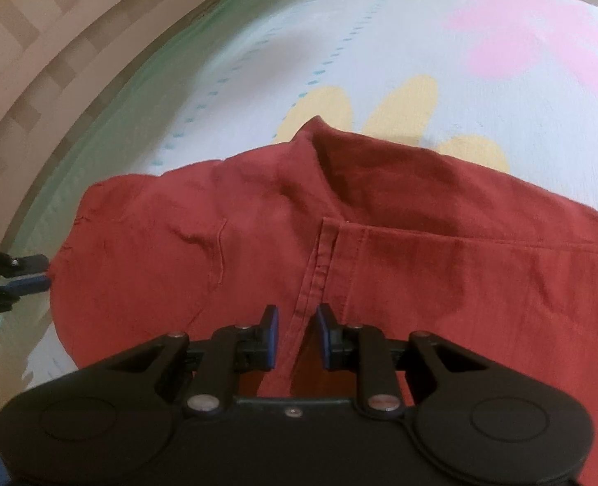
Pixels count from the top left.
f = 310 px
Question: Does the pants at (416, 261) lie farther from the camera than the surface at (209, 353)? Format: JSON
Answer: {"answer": true}

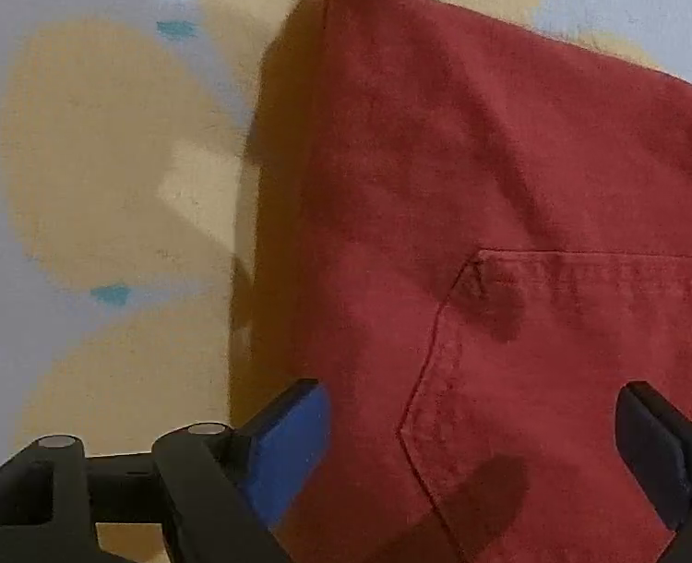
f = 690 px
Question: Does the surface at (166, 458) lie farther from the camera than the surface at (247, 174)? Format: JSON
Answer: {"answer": false}

